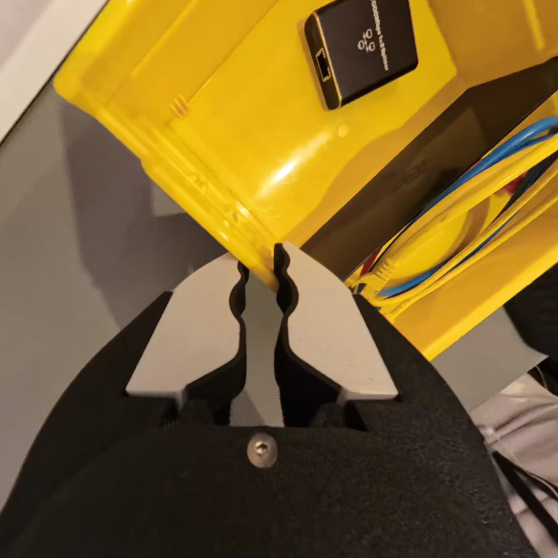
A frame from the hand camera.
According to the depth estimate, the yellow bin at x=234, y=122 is 17.4 centimeters from the camera.
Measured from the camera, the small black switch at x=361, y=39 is 15.3 centimeters away.
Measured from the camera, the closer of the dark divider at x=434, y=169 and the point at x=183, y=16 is the point at x=183, y=16.
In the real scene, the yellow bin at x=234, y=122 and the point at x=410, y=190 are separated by 12.6 centimeters, point to point.
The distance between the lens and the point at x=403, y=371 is 7.2 centimeters.
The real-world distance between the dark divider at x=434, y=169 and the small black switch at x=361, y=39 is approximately 9.0 centimeters.
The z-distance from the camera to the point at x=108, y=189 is 17.6 centimeters.
